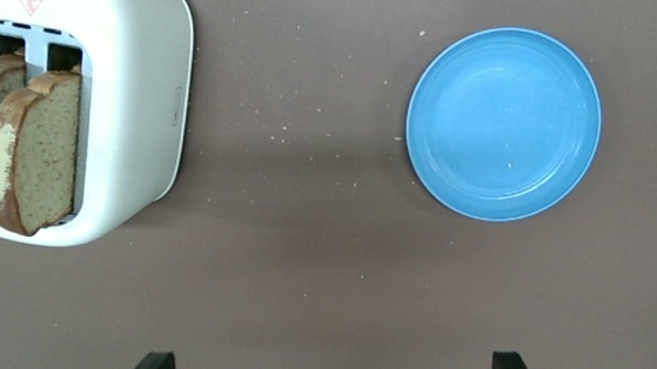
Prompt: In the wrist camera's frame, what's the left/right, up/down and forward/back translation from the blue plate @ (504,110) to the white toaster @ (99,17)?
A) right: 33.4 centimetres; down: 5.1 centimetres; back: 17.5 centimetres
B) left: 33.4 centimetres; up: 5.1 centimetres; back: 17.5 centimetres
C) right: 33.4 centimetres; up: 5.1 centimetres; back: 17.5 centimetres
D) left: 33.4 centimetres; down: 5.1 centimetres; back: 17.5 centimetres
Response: B)

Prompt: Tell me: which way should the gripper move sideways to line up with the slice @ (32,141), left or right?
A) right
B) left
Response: B)

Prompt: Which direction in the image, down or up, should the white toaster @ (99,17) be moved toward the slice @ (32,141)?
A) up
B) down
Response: B)

